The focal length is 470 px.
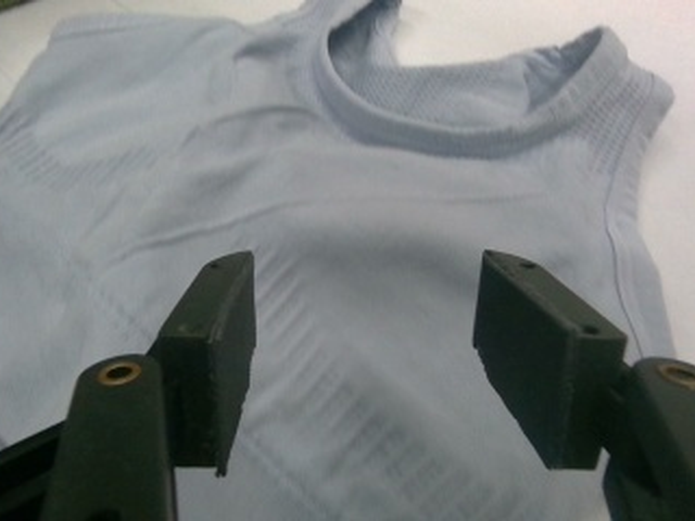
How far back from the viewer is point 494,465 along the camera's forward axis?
6.03 inches

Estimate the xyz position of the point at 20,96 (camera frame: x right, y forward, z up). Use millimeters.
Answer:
(-180, 249, 90)

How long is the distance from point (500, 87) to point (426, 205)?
0.094 m

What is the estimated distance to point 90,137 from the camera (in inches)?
9.31

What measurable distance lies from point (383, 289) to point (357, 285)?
0.011 metres

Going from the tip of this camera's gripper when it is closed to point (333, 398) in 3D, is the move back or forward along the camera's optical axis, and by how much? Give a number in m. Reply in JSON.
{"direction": "forward", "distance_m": 0.051}

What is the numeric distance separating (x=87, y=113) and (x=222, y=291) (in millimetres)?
217

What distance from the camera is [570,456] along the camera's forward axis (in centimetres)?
7.5

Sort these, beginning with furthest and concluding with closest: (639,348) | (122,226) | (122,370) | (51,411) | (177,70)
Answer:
1. (177,70)
2. (122,226)
3. (639,348)
4. (51,411)
5. (122,370)

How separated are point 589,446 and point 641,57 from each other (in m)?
0.297

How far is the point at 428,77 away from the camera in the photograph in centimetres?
26.4

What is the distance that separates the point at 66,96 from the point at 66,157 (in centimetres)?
4.7

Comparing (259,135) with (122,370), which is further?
(259,135)

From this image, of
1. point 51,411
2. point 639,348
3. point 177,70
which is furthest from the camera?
point 177,70

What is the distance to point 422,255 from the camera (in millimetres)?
201

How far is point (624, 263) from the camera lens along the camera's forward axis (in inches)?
7.92

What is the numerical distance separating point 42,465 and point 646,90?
0.992 ft

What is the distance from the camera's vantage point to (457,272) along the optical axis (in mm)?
196

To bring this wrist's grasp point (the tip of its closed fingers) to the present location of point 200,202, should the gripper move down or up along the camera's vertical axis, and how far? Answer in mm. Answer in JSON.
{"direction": "up", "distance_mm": 32}

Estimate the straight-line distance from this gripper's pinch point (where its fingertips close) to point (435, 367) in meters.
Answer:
0.075

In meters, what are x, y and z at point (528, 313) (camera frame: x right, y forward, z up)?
(0.031, 0.084, -0.009)

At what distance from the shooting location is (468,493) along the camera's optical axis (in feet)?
0.487

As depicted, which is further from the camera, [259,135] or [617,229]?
[259,135]

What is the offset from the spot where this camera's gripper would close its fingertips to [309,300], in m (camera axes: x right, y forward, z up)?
(-0.018, 0.073, -0.009)

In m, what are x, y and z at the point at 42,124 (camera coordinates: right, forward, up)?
(-0.164, 0.243, 0.073)

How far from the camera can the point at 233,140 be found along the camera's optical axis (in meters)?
0.239

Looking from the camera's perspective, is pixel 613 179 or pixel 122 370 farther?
pixel 613 179
